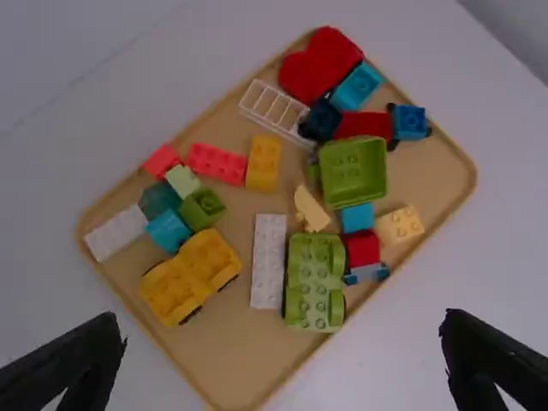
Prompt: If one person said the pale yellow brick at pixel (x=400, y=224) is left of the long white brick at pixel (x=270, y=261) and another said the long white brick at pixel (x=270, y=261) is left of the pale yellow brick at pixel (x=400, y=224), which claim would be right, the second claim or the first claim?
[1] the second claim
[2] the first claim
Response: 1

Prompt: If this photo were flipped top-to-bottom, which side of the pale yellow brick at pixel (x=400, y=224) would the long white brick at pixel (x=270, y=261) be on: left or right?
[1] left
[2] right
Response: 1

